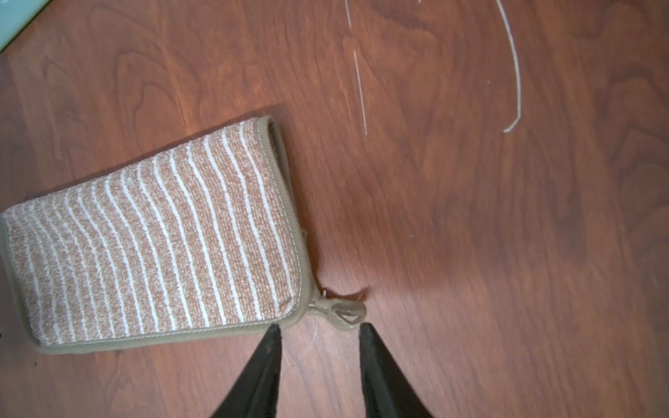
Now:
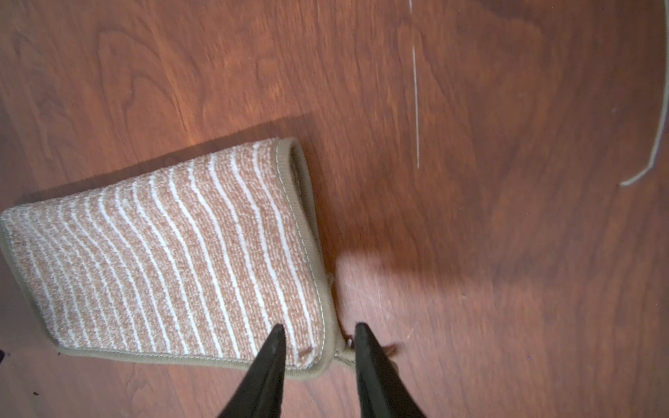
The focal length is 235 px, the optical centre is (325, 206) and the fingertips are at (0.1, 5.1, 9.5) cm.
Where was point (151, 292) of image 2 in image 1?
[144, 269]
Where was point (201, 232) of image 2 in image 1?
[194, 203]
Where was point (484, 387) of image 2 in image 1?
[440, 318]
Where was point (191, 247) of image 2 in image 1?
[185, 219]
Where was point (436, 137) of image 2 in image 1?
[376, 110]
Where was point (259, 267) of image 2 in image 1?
[244, 228]
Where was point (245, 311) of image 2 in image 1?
[231, 274]
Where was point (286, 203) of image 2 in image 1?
[266, 165]
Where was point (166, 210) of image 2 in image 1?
[165, 185]
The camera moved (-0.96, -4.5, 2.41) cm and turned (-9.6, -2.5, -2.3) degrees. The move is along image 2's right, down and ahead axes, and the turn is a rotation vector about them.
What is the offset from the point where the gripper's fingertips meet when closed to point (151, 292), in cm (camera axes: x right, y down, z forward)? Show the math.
Match in image 1: (144, 269)
Lens distortion: small
Without the rotation = (144, 269) rotated by (9.6, 2.5, 2.3) degrees = (163, 220)
Disparity in y = 220 - 292 = -72 px
Pixels from centre = 220 - 206 = 14 px
Depth = (focal length * move down - pixels from centre * move ahead) / disparity = (235 * (-4.5) - 14 * 2.41) / (-72) = (-1057.5 - 33.74) / (-72) = -1091.24 / (-72) = 15.2 cm
Right of the camera ≈ -11.3 cm
Down from the camera ≈ 5.2 cm
From the fingertips = (right, down, depth) - fingertips = (-11.3, 5.2, 15.2) - (0.1, 5.1, 9.5) = (-11.4, 0.1, 5.7) cm
Between the fingers? no
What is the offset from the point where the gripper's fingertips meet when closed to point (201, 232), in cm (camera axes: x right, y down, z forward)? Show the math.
Match in image 1: (194, 203)
Lens distortion: small
Without the rotation = (194, 203) rotated by (9.6, 2.5, 2.3) degrees = (206, 159)
Disparity in y = 159 - 232 = -73 px
Pixels from centre = 159 - 206 = -47 px
Depth = (focal length * move down - pixels from centre * move ahead) / disparity = (235 * (-4.5) - (-47) * 2.41) / (-73) = (-1057.5 - (-113.27)) / (-73) = -944.23 / (-73) = 12.9 cm
Right of the camera = (x - centre x) * depth / focal length = (201 - 325) * 12.9 / 235 = -6.8 cm
Down from the camera = (y - centre y) * depth / focal length = (232 - 206) * 12.9 / 235 = 1.4 cm
From the fingertips = (right, down, depth) - fingertips = (-6.8, 1.4, 12.9) - (0.1, 5.1, 9.5) = (-6.9, -3.7, 3.4) cm
Between the fingers? no
